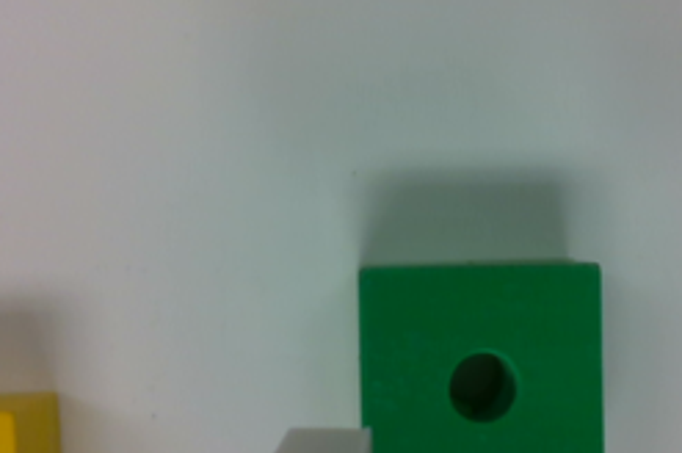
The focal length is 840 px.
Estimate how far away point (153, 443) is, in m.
0.218
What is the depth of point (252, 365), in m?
0.219
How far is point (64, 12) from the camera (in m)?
0.215
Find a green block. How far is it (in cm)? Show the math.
Pixel: (481, 357)
Endpoints: (362, 390), (599, 383)
Span in pixels = √((599 − 362)² + (390 − 383)²) = 237 px
Real span ≈ 5.5 cm
Depth = focal length × real span ÷ span in pixels = 840 × 5.5 ÷ 237 = 19.5 cm
